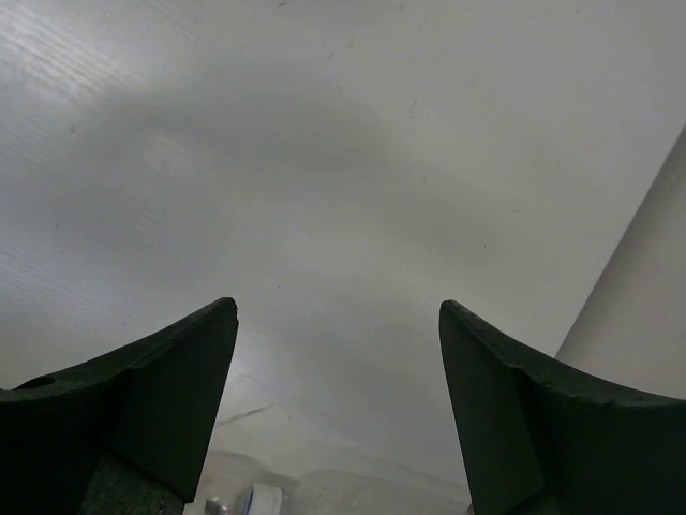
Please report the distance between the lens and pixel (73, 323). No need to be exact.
28 cm.
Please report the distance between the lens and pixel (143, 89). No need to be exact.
27 cm.
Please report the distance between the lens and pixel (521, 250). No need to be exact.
36 cm.
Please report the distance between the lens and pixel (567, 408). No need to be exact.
6 cm.
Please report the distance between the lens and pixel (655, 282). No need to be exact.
36 cm.
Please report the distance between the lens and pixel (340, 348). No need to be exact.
33 cm.
